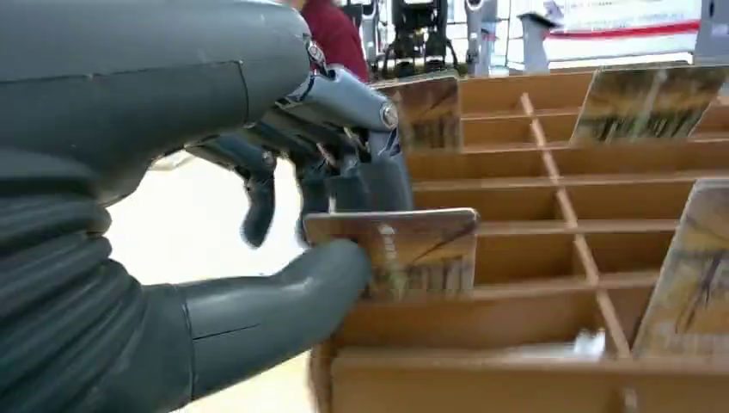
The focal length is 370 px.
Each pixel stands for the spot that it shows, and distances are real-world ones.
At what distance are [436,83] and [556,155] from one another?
0.075 m

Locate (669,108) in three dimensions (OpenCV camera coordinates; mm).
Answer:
(145, -48, 177)

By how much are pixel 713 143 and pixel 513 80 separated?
107 mm

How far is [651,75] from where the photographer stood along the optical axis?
16.8cm

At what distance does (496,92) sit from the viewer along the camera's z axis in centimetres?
23.8

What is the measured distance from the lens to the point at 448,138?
7.86 inches

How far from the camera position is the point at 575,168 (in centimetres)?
19.5

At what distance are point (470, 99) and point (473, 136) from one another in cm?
4.0

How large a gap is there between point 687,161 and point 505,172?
9.1 centimetres

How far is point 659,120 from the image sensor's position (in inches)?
7.16

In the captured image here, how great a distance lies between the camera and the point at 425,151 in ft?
0.668

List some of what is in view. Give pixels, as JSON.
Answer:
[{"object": "box", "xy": [533, 259]}, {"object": "card", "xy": [404, 253]}]

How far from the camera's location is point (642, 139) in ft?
0.620

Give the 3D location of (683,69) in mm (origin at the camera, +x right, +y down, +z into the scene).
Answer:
(141, -63, 164)

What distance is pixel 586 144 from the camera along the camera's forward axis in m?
0.193
